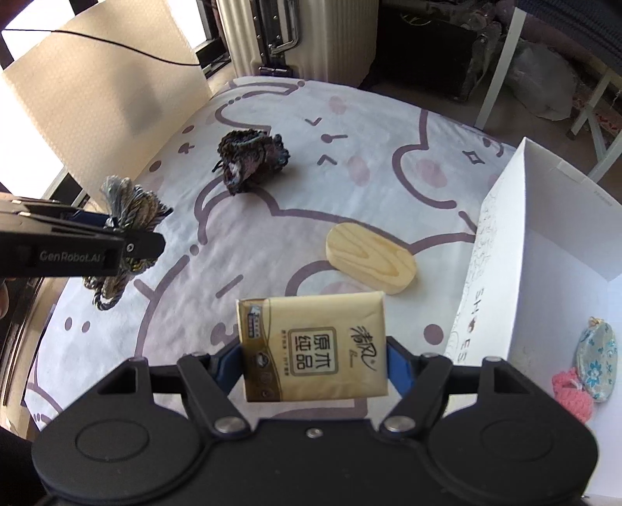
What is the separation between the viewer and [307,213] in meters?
0.32

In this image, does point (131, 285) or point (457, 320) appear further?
point (131, 285)

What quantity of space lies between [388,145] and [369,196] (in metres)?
0.10

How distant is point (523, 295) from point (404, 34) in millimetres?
703

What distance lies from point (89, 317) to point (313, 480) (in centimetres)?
37.5

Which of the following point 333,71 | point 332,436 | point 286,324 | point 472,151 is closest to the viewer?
point 332,436

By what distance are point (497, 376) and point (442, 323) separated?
0.20 metres

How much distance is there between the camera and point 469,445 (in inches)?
1.75

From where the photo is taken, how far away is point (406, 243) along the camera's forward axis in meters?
0.30

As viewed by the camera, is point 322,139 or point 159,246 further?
point 322,139

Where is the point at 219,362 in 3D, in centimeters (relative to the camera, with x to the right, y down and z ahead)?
(-3.6, 3.4, 9.9)

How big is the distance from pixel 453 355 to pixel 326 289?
0.439ft

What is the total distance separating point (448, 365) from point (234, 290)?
0.24 m

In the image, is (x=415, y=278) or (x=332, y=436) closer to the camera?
(x=332, y=436)

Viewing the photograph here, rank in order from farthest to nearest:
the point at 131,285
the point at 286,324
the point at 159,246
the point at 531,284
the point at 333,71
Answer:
the point at 333,71, the point at 131,285, the point at 531,284, the point at 159,246, the point at 286,324

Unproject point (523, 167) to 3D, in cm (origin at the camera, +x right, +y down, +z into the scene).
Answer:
(17.7, -8.9, 19.2)

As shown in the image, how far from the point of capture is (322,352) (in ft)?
0.39

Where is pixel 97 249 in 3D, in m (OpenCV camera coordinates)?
(-0.099, -0.009, 0.102)

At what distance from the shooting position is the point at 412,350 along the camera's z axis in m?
0.25

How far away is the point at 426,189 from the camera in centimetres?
32.7

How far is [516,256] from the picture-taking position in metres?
0.16

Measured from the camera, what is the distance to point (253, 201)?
0.33 meters

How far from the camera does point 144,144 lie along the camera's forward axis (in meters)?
0.39
